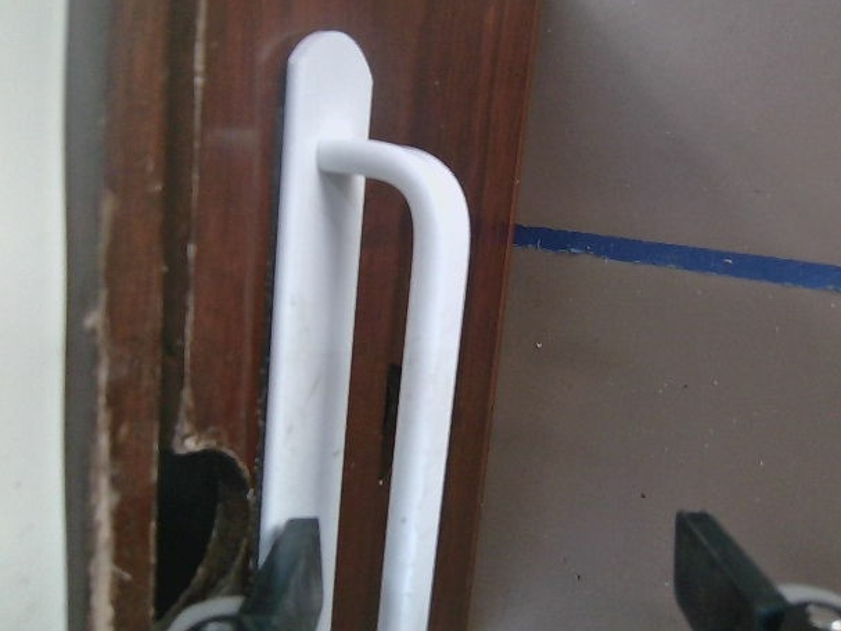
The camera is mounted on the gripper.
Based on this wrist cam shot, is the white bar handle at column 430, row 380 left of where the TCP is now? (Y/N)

Y

